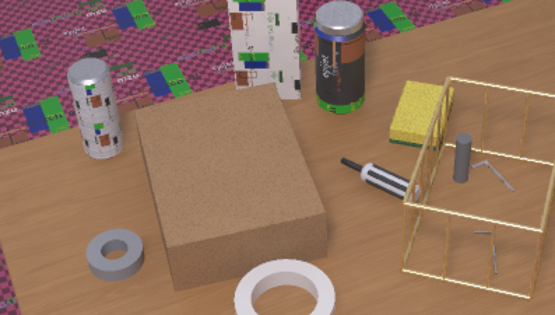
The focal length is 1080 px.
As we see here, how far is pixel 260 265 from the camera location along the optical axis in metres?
1.24

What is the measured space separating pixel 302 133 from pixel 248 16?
17.3 cm

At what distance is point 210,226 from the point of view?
1.22 m

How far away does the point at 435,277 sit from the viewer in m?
1.24

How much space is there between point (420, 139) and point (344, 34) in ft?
0.55

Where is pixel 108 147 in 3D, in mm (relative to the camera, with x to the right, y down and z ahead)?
(-220, -13, 1404)

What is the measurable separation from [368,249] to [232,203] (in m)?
0.17

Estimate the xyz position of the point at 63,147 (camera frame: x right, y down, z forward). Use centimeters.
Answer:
(-28.5, -1.3, 144.2)

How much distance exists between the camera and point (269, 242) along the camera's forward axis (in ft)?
4.04

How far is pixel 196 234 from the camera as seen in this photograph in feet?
3.96

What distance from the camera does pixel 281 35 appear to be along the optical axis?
4.645ft

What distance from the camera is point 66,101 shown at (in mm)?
2791

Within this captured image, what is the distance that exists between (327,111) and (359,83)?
0.06 meters

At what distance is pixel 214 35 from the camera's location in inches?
116.77

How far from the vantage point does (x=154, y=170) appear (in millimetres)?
1288

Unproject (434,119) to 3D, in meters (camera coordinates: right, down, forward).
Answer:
(0.185, -0.045, 1.268)

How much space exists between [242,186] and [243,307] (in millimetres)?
146
